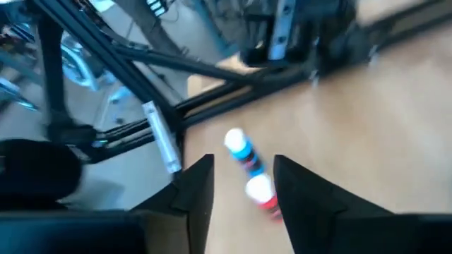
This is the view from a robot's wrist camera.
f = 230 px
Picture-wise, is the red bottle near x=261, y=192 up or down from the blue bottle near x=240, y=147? down
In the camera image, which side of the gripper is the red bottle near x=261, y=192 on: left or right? right
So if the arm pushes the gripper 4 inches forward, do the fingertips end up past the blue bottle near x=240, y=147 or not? no
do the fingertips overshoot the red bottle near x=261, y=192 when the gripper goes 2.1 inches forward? no
